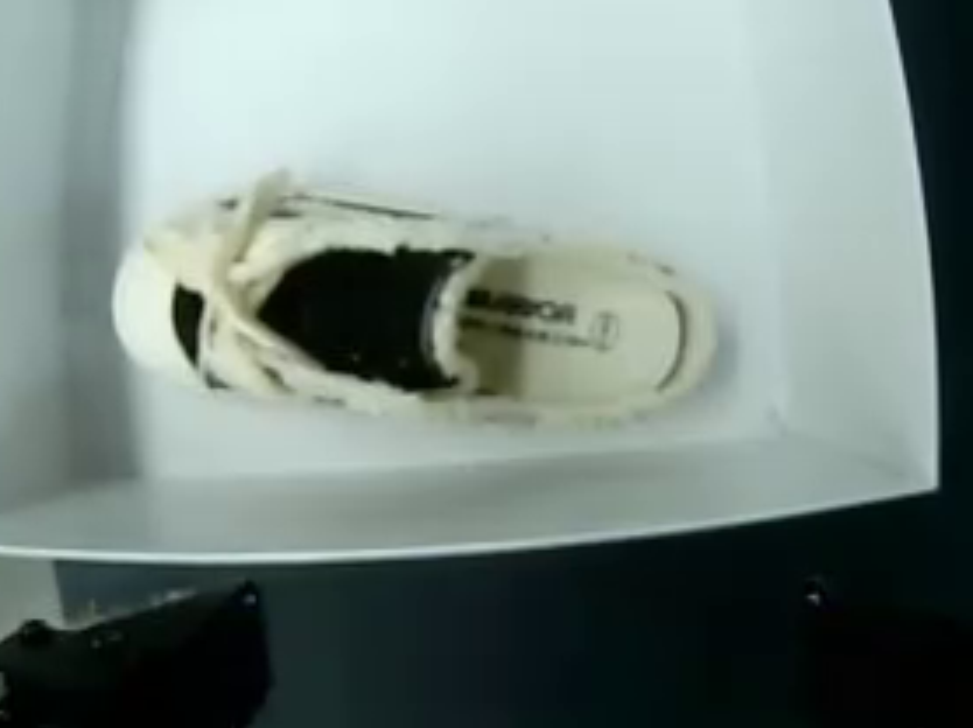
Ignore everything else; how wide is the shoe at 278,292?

about 7.2 cm

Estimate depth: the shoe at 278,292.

about 28.6 cm

